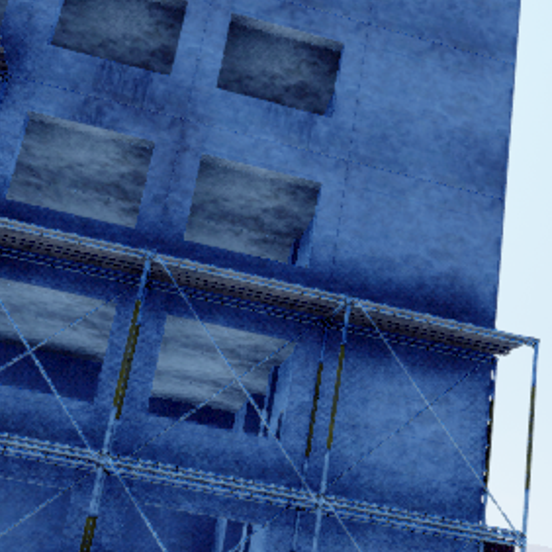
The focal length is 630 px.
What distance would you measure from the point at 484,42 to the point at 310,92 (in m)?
4.78

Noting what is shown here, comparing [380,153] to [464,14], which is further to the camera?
[464,14]

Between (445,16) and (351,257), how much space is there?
7513 millimetres

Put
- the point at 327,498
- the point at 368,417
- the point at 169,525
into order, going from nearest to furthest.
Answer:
the point at 327,498
the point at 368,417
the point at 169,525

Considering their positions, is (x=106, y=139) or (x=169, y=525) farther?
(x=169, y=525)

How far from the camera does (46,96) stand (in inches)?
581

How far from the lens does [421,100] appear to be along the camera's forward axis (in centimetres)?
1697

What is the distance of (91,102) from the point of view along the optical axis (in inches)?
588

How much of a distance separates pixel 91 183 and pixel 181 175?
176 inches

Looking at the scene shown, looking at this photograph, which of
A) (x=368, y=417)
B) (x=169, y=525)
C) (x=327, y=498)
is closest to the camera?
(x=327, y=498)

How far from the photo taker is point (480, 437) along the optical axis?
45.7ft

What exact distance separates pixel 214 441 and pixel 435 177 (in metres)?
8.51

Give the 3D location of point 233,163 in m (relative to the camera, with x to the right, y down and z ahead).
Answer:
(-1.03, -2.50, 15.25)

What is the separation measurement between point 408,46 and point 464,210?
4.64 m

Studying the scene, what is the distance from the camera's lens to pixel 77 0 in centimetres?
1769

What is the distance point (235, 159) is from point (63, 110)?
404 centimetres

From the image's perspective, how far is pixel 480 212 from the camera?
52.9ft

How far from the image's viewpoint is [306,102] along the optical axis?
2003 centimetres

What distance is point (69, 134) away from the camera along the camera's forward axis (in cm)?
1599

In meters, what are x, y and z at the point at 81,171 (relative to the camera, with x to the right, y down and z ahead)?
(-5.37, -2.73, 17.51)

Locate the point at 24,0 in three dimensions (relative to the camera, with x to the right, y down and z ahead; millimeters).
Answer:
(-5939, -6271, 15551)

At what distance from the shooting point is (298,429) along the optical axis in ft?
43.0

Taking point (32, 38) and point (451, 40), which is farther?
point (451, 40)
